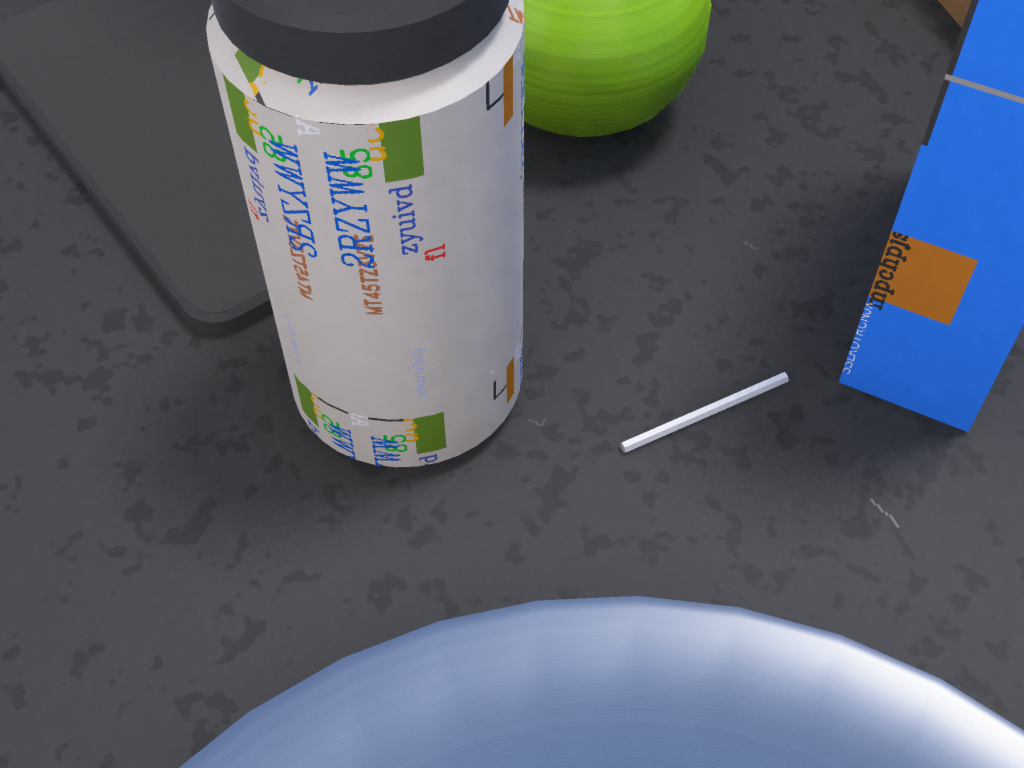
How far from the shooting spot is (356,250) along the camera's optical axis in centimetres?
25.3

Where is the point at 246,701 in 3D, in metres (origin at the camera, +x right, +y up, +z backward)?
(-0.060, -0.071, -0.288)

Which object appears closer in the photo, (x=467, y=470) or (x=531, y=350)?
(x=467, y=470)

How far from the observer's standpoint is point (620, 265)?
364mm

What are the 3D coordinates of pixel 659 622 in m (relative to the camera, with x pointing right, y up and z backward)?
(0.032, -0.052, -0.279)

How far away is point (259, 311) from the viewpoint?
0.349 metres

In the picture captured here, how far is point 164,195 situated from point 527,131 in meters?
0.111

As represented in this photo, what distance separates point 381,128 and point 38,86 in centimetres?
21.5

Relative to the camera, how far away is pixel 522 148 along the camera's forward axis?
266 mm

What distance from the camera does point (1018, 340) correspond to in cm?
34.8

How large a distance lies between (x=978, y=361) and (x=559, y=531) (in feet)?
0.358

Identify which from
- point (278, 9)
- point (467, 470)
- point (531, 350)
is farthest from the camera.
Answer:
point (531, 350)

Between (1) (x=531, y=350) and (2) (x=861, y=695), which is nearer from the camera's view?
(2) (x=861, y=695)

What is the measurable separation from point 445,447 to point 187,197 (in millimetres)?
117

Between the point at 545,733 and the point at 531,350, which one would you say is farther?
the point at 531,350

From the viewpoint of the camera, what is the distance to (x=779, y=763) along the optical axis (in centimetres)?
26.8

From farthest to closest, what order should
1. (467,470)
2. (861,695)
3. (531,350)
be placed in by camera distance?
(531,350)
(467,470)
(861,695)

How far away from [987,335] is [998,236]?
32 mm

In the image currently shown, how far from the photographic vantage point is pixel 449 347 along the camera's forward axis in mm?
283

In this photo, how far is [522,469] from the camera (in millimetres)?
324

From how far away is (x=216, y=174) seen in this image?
0.374 metres

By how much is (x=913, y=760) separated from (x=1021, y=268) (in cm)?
10.8

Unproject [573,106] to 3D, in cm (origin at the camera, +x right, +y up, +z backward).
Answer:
(1.7, 7.8, -35.9)
